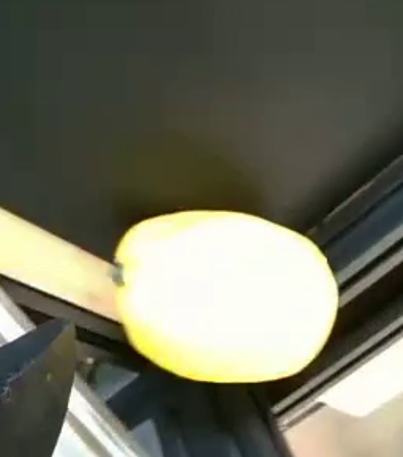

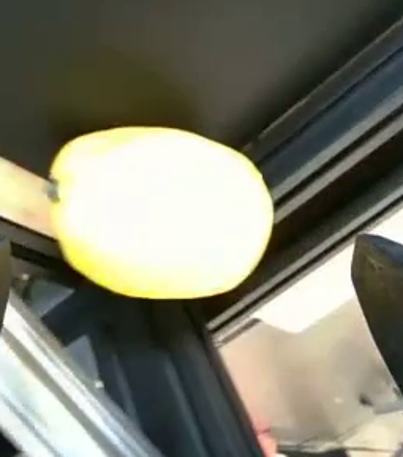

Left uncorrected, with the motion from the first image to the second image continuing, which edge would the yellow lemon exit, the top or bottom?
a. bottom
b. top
b
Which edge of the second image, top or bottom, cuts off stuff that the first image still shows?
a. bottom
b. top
b
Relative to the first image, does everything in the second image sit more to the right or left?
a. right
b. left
b
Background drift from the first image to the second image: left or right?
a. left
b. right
a
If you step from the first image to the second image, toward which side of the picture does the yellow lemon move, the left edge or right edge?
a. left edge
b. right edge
a
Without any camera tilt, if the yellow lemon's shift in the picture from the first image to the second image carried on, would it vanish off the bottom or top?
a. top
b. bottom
a
